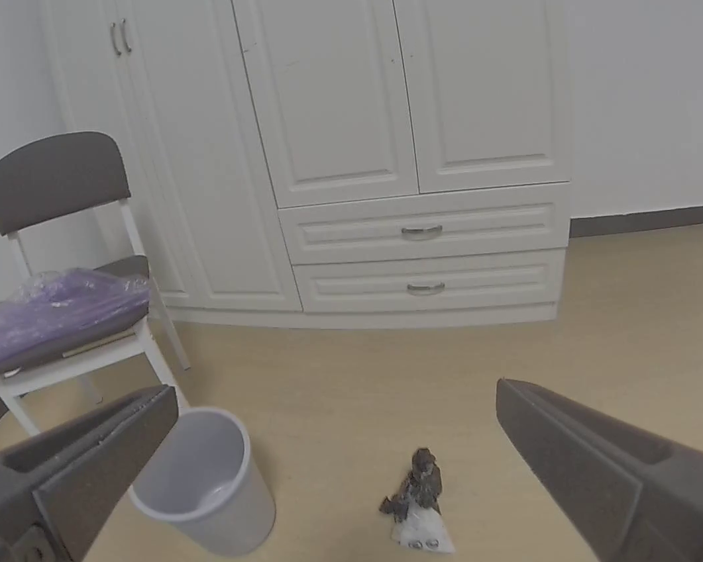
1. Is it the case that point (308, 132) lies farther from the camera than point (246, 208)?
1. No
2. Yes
1. No
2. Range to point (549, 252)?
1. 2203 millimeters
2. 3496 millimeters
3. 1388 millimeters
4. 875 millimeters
4. 875 millimeters
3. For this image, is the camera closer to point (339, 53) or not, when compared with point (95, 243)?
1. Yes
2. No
1. Yes
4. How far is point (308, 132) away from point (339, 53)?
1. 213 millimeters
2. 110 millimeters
1. 213 millimeters
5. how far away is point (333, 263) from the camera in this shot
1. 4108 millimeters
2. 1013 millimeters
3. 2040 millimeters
2. 1013 millimeters
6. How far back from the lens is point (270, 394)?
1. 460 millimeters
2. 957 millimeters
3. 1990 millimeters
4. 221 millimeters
2. 957 millimeters
